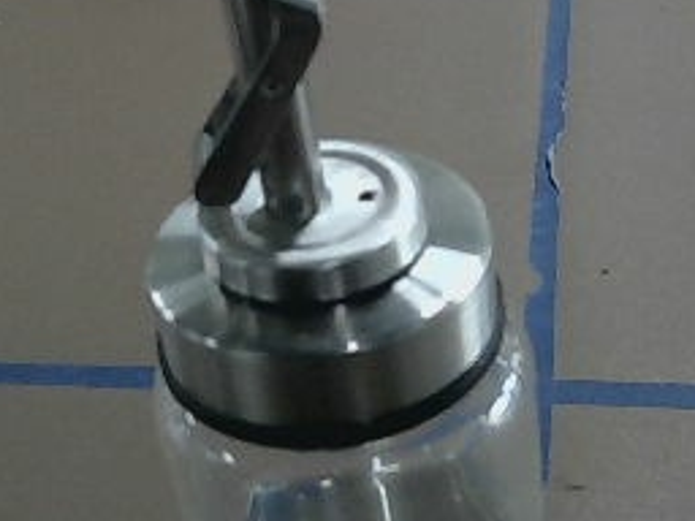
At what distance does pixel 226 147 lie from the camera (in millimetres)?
166

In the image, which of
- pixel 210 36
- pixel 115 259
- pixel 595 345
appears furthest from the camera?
pixel 210 36

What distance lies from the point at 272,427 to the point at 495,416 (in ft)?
0.109

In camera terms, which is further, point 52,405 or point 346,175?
point 52,405

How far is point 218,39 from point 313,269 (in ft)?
1.414

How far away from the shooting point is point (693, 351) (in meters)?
0.391

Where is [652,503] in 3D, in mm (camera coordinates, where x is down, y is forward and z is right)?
(67, 346, 84)

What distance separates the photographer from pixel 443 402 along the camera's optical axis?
174mm

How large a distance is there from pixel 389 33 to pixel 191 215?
15.59 inches

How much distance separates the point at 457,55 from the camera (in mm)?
548

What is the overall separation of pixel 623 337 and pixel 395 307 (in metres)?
0.243

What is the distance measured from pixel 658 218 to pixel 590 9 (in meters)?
0.158

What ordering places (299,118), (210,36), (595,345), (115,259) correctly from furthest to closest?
(210,36) → (115,259) → (595,345) → (299,118)

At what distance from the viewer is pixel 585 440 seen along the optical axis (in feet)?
1.203

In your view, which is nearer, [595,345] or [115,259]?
[595,345]

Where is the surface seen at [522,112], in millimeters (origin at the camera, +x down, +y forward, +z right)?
(-60, 508, 71)

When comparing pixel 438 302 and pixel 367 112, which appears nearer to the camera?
pixel 438 302

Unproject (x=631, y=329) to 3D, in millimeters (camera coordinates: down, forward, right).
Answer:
(22, 402, 90)

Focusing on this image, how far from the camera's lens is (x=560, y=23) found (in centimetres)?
56.1

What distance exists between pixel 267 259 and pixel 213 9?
0.458 meters

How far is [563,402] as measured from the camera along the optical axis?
1.245 feet

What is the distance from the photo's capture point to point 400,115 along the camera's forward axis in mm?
515

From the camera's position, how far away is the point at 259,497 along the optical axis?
0.179m
